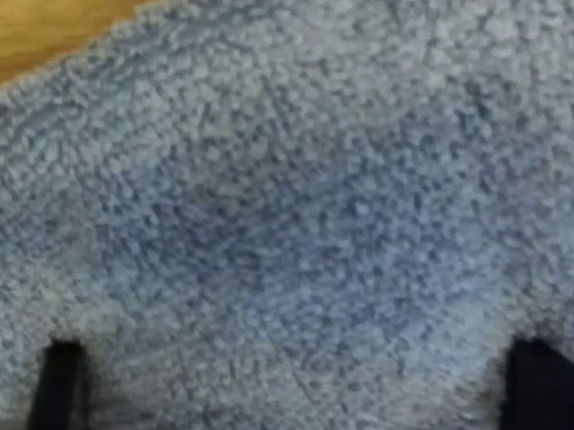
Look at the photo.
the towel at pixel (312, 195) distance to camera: 6.0 in.
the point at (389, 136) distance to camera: 6.0 in.
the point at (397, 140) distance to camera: 6.0 in.
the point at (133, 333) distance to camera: 6.1 in.
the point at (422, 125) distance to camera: 6.0 in.
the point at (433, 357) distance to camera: 6.4 in.
